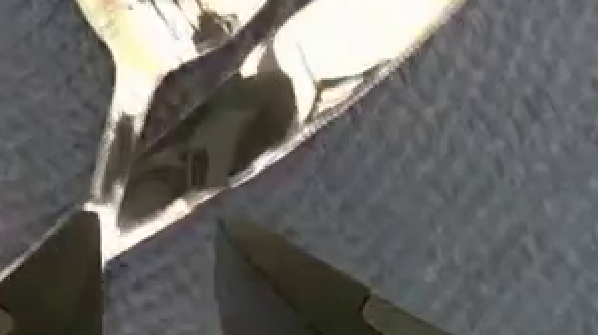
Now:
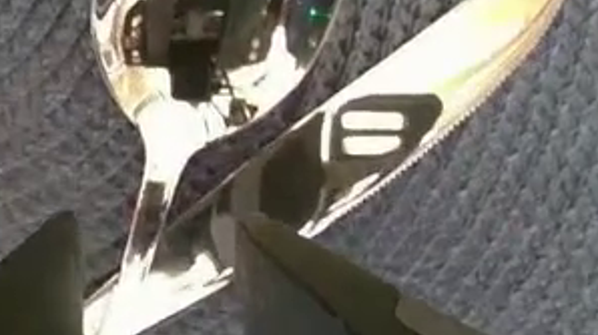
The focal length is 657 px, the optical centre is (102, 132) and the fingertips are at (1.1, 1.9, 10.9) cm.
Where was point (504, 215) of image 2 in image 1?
[470, 132]
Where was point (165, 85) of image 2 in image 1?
[135, 4]
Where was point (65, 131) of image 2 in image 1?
[40, 56]
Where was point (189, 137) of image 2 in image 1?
[160, 61]
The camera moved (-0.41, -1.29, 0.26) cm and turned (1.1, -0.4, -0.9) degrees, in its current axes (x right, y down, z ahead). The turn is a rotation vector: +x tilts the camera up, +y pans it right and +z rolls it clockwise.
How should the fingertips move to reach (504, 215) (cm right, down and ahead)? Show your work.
Same point in image 1: (470, 132)
Lens distortion: small
With the camera's turn undone = (470, 132) rotated by (-1.1, 0.4, 0.9) degrees = (476, 150)
Shift in y = 150 − 215 = -65 px
Pixels from centre = 150 − 132 = 18 px
Depth = (focal length × move down − pixels from centre × move ahead) ÷ shift = (657 × (-1.29) − 18 × 0.26) ÷ (-65) = (-847.53 − 4.68) ÷ (-65) = -852.21 ÷ (-65) = 13.1 cm
Right of the camera = (x − centre x) × depth ÷ focal length = (504 − 102) × 13.1 ÷ 657 = 8.0 cm
Down from the camera = (y − centre y) × depth ÷ focal length = (215 − 132) × 13.1 ÷ 657 = 1.7 cm
From the fingertips = (right, down, depth) − fingertips = (8.0, 1.7, 13.1) − (1.1, 1.9, 10.9) = (6.9, -0.2, 2.2) cm
Between the fingers? no
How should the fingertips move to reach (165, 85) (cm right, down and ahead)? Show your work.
Same point in image 1: (135, 4)
Lens distortion: small
With the camera's turn undone = (135, 4) rotated by (-1.1, 0.4, 0.9) degrees = (141, 18)
Shift in y = 18 − 85 = -67 px
Pixels from centre = 18 − 132 = -114 px
Depth = (focal length × move down − pixels from centre × move ahead) ÷ shift = (657 × (-1.29) − (-114) × 0.26) ÷ (-67) = (-847.53 − (-29.64)) ÷ (-67) = -817.89 ÷ (-67) = 12.2 cm
Right of the camera = (x − centre x) × depth ÷ focal length = (165 − 102) × 12.2 ÷ 657 = 1.2 cm
Down from the camera = (y − centre y) × depth ÷ focal length = (85 − 132) × 12.2 ÷ 657 = -0.9 cm
From the fingertips = (right, down, depth) − fingertips = (1.2, -0.9, 12.2) − (1.1, 1.9, 10.9) = (0.1, -2.8, 1.3) cm
Between the fingers? no
